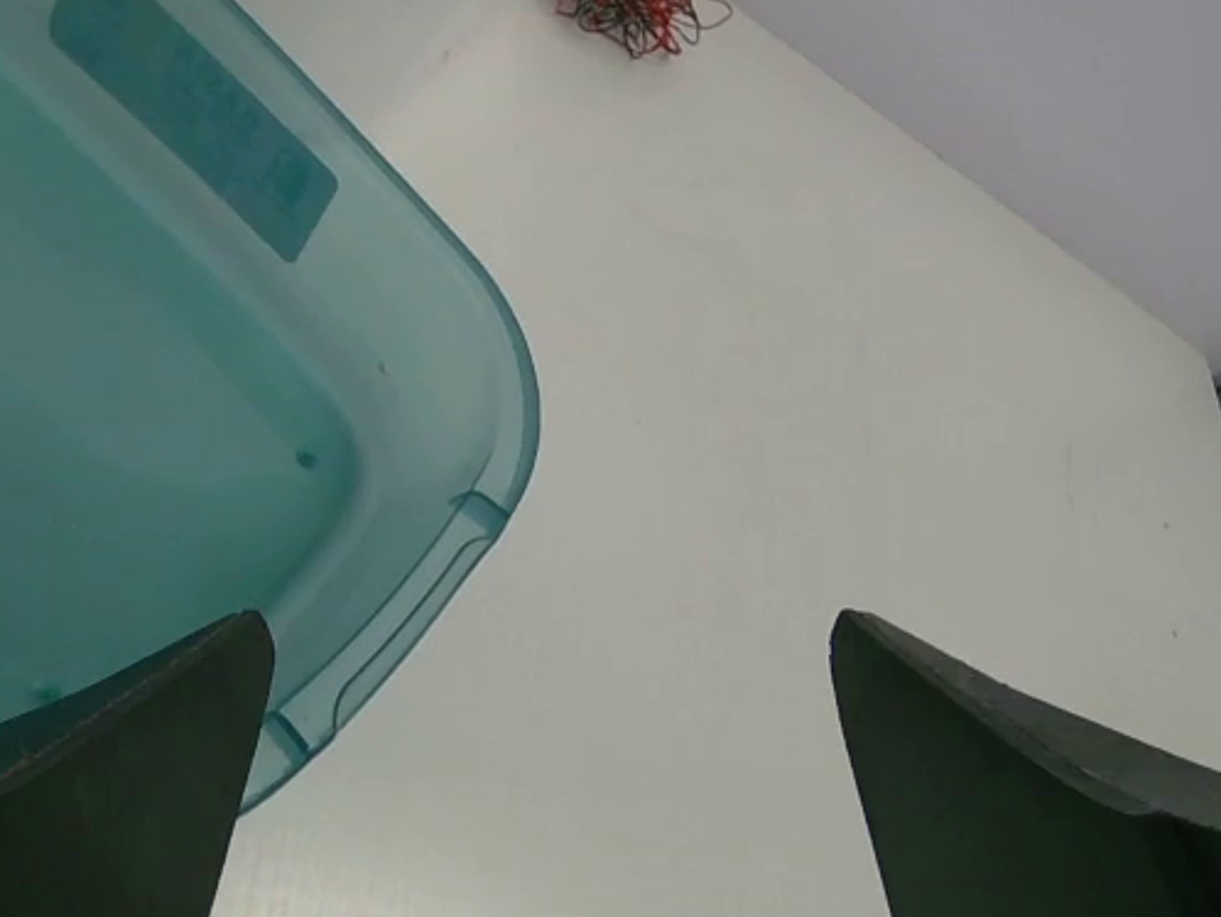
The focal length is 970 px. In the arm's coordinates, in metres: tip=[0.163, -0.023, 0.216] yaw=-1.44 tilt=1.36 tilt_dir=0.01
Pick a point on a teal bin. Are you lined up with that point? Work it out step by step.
Teal bin: at (136, 361)
Where the gripper would land if lowered vertically: (289, 771)
Error right in the image ≈ -0.055 m
Error up in the image ≈ 0.154 m
Image right, in the arm's axes = (cos(yaw), sin(yaw)) = (cos(-1.44), sin(-1.44)) = (0.130, -0.991)
Image up, in the arm's axes = (-sin(yaw), cos(yaw)) = (0.991, 0.130)
Move = error right × image right + error up × image up = -0.055 × (0.130, -0.991) + 0.154 × (0.991, 0.130) = (0.145, 0.075) m
New position = tip + move = (0.163, -0.023) + (0.145, 0.075) = (0.308, 0.052) m
Length of the move = √(0.145² + 0.075²) = 0.163 m
Lined up (within 0.02 m)? 0.163 ≥ 0.02, so no
